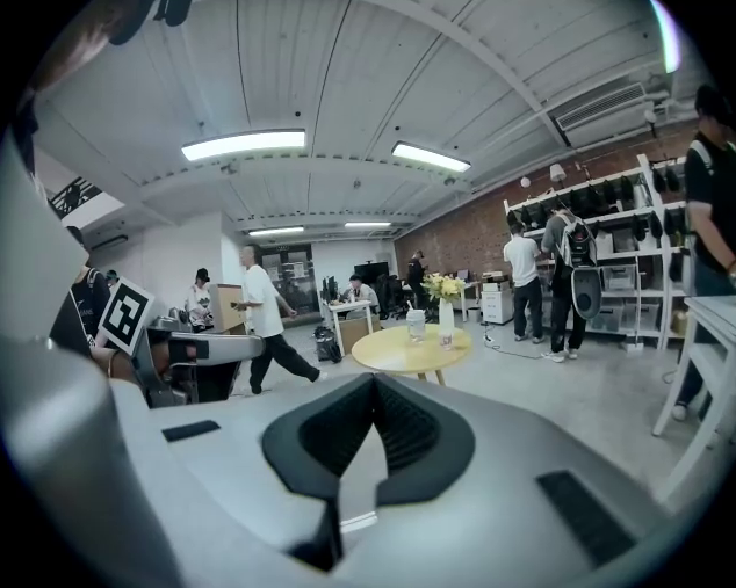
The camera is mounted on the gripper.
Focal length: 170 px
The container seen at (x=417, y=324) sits 2.8 ft from the camera.
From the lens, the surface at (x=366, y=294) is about 10.1 ft away.
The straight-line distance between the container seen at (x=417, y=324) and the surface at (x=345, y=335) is 6.4 ft.
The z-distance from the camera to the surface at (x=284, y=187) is 8.6 ft.
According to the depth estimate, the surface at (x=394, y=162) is 7.8 ft from the camera.
